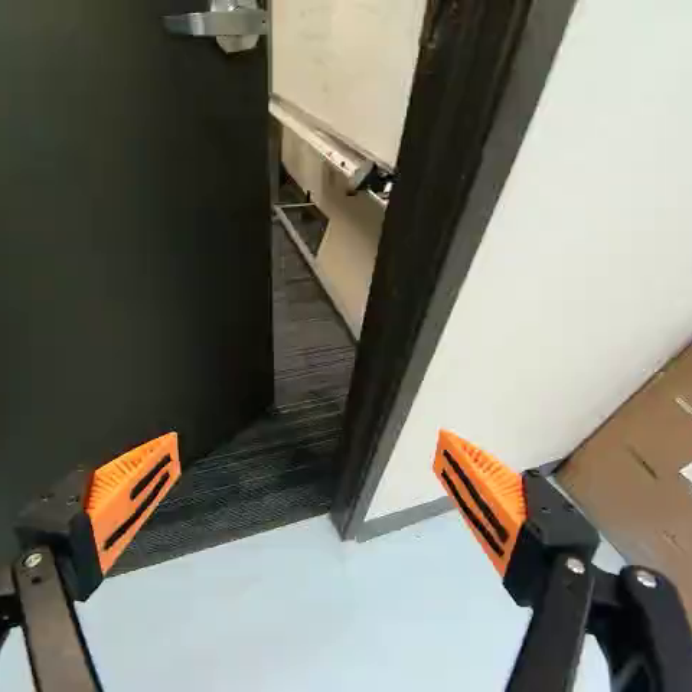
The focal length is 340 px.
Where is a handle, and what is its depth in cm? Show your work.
Location: (215, 25)
Edges: (165, 26), (265, 26)
Span in pixels = 265 - 165 = 100 px
True span ≈ 14.1 cm
Distance = focal length * true span / span in pixels = 340 * 14.1 / 100 = 47.9 cm
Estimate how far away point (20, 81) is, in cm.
39.7
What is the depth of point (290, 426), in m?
1.188
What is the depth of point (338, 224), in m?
1.692
